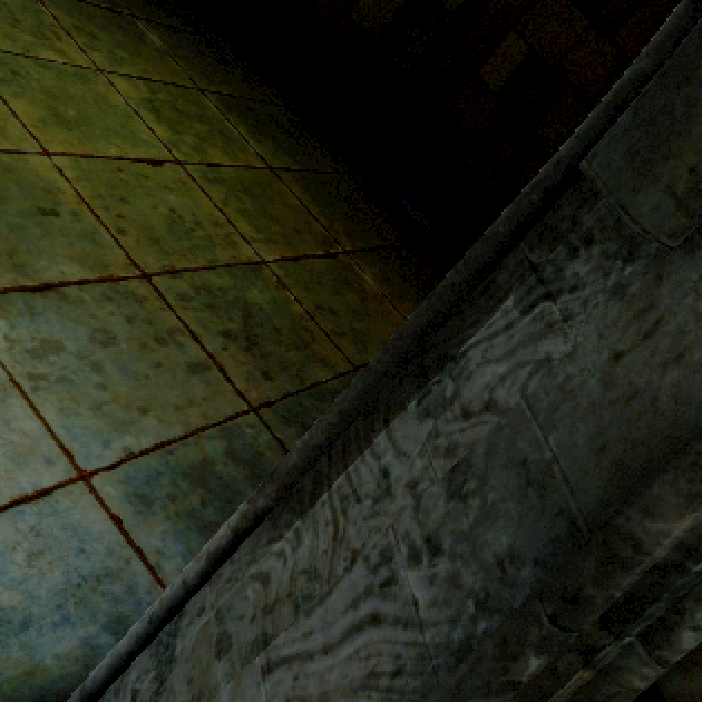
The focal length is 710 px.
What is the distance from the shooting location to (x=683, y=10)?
0.95 m

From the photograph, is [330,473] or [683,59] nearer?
[683,59]

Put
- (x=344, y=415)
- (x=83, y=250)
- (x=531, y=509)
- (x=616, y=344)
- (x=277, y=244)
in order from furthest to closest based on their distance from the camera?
1. (x=277, y=244)
2. (x=83, y=250)
3. (x=344, y=415)
4. (x=531, y=509)
5. (x=616, y=344)

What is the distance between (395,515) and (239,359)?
3556mm

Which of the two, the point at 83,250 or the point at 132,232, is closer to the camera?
the point at 83,250

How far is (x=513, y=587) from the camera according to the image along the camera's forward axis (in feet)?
3.44

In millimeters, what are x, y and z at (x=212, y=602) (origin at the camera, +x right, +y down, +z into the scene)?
(-276, 529, 1692)

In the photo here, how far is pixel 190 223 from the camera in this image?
18.0 feet

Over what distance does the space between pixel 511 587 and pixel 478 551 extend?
83 millimetres

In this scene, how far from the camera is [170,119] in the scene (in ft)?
21.0

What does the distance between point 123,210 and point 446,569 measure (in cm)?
448

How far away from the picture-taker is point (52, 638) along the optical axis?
307 cm

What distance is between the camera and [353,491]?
1395mm

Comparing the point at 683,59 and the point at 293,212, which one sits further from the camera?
the point at 293,212

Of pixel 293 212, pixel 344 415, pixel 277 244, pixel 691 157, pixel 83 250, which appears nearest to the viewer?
pixel 691 157

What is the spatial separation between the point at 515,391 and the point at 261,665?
769 millimetres

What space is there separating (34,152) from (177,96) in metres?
2.10

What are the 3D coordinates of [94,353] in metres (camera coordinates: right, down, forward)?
(-1.30, -0.02, 4.13)

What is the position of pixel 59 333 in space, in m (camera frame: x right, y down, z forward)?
(-1.46, -0.12, 4.09)

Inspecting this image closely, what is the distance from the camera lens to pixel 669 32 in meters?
0.97

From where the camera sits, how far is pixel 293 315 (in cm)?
544

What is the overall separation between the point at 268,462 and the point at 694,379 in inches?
141

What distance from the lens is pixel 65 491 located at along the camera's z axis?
11.5 feet
